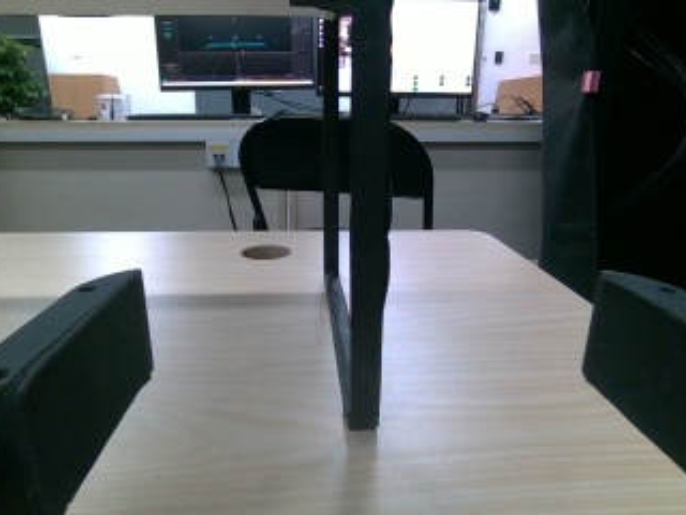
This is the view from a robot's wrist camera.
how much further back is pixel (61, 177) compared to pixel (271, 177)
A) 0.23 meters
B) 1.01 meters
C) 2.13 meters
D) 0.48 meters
D) 0.48 meters
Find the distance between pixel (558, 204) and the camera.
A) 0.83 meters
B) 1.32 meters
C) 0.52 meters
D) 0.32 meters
B) 1.32 meters
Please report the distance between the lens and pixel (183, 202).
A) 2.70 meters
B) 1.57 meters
B) 1.57 meters
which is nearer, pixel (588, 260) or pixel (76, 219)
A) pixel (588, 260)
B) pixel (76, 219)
A) pixel (588, 260)
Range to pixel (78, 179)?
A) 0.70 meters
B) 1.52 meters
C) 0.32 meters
B) 1.52 meters
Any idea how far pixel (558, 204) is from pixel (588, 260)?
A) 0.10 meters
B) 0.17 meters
B) 0.17 meters
